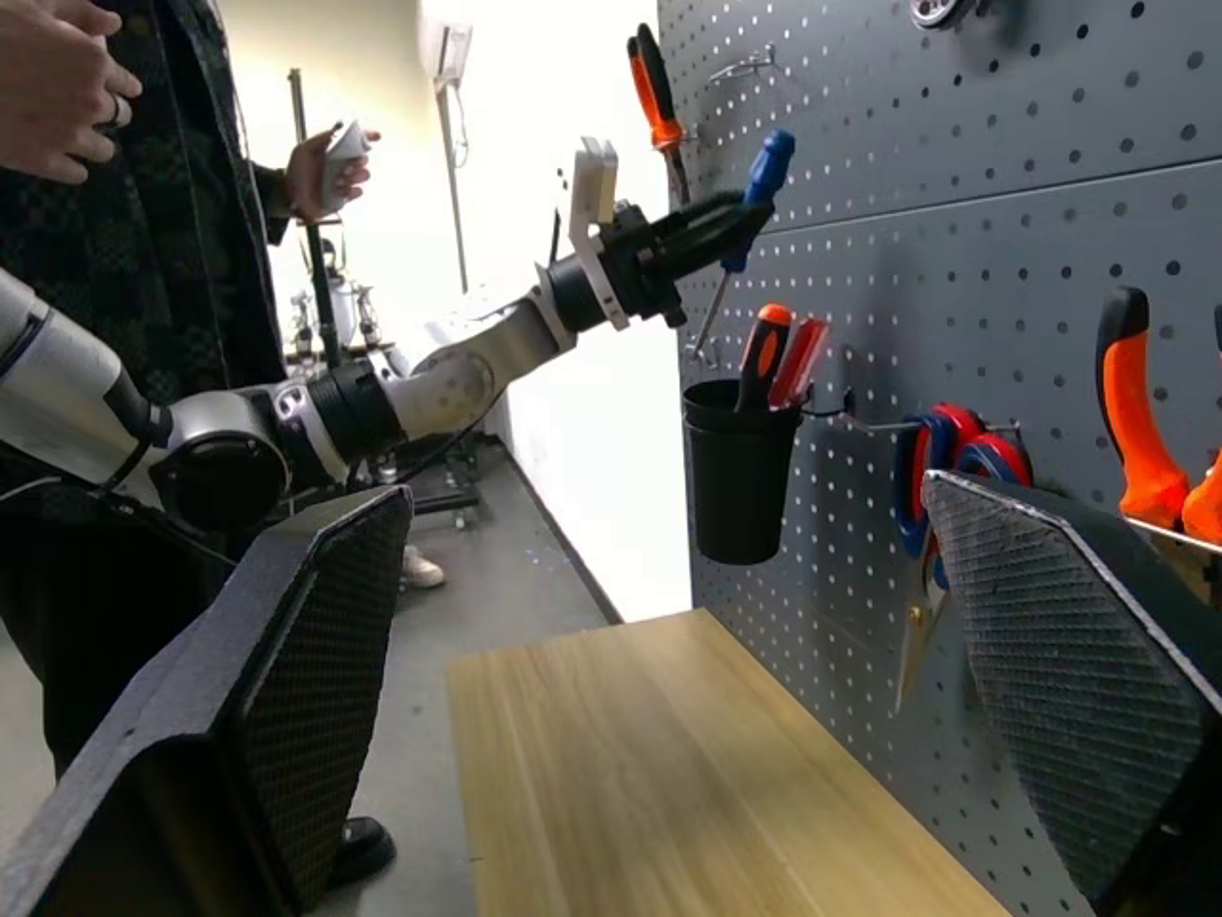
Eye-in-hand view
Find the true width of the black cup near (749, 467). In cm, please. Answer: 6.5 cm.
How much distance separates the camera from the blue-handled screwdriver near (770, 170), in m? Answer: 0.429 m.
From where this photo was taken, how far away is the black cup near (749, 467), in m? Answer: 0.505 m.
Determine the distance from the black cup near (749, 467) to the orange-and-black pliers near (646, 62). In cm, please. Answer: 37.2 cm.
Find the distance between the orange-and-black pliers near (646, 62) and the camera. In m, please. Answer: 0.637 m.
